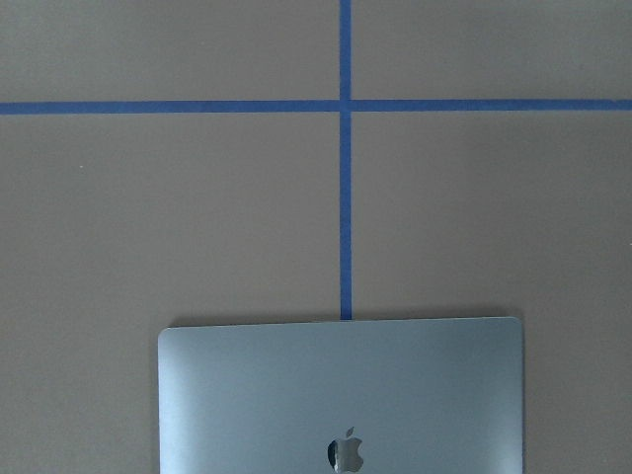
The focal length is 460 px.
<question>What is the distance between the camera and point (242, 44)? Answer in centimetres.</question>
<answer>38.7 cm.</answer>
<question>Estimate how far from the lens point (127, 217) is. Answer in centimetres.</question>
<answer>38.5 cm.</answer>
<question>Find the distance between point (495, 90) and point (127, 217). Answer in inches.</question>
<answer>13.1 in.</answer>
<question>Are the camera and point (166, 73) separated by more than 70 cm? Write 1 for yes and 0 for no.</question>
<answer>0</answer>
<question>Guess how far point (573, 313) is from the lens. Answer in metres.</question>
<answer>0.401 m.</answer>
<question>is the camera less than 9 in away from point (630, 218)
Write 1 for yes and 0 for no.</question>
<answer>0</answer>
